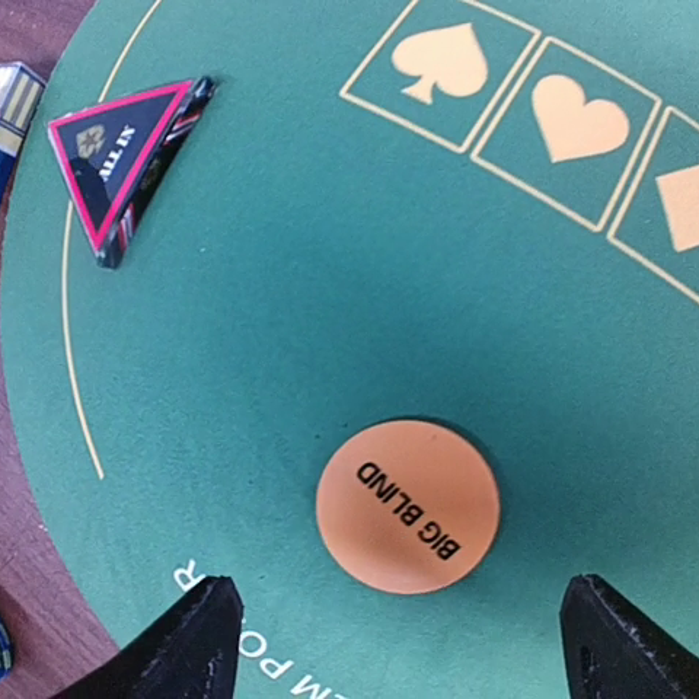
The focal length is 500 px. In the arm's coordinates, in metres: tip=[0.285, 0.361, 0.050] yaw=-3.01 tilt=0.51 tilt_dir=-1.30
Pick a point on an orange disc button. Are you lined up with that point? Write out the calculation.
Orange disc button: at (408, 507)
Spot straight below the gripper: (411, 556)
Error right in the picture ~ 0.000 m
Error up in the picture ~ 0.014 m
Picture right, in the arm's axes = (cos(yaw), sin(yaw)) = (cos(-3.01), sin(-3.01)) = (-0.991, -0.131)
Picture up, in the arm's axes = (-sin(yaw), cos(yaw)) = (0.131, -0.991)
Move = error right * picture right + error up * picture up = 0.000 * (-0.991, -0.131) + 0.014 * (0.131, -0.991) = (0.002, -0.014) m
Goal = tip + move = (0.285, 0.361) + (0.002, -0.014) = (0.287, 0.347) m
Length of the move = sqrt(0.002**2 + (-0.014)**2) = 0.014 m
Lined up (within 0.02 m)? 0.014 < 0.02, so yes
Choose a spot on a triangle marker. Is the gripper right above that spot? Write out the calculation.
Triangle marker: at (123, 153)
Spot straight below the gripper: (411, 556)
Error right in the picture ~ -0.086 m
Error up in the picture ~ 0.119 m
Picture right, in the arm's axes = (cos(yaw), sin(yaw)) = (cos(-3.01), sin(-3.01)) = (-0.991, -0.131)
Picture up, in the arm's axes = (-sin(yaw), cos(yaw)) = (0.131, -0.991)
Move = error right * picture right + error up * picture up = -0.086 * (-0.991, -0.131) + 0.119 * (0.131, -0.991) = (0.101, -0.107) m
Goal = tip + move = (0.285, 0.361) + (0.101, -0.107) = (0.386, 0.254) m
Length of the move = sqrt(0.101**2 + (-0.107)**2) = 0.147 m
Lined up (within 0.02 m)? 0.147 >= 0.02, so no
